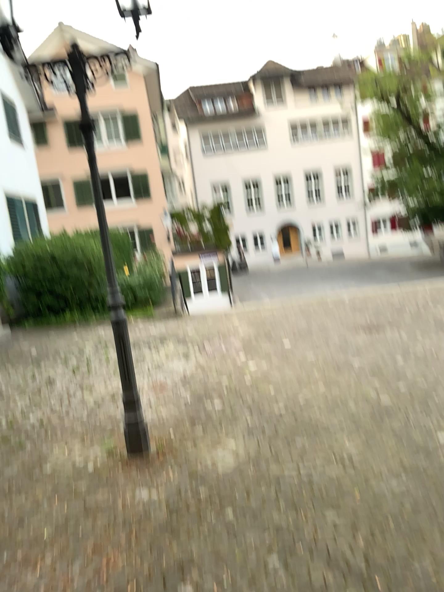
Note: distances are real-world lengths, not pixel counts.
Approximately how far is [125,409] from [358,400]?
88.7 inches

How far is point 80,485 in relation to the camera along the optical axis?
3.56m

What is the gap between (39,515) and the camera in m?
3.17

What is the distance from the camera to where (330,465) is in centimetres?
345

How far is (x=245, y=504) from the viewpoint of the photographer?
301 cm

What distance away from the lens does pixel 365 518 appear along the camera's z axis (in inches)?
107

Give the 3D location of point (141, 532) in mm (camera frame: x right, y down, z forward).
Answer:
(-466, 1352, 2820)

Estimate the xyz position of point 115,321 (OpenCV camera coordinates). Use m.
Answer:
(-0.80, 0.20, 3.70)

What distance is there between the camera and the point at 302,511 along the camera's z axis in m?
2.86

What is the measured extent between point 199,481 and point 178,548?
0.79 meters

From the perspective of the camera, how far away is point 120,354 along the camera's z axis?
3.84 metres

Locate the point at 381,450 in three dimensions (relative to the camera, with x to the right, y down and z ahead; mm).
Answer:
(1151, 1137, 3594)

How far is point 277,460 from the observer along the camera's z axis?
3621 millimetres

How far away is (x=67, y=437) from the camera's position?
4.63 m
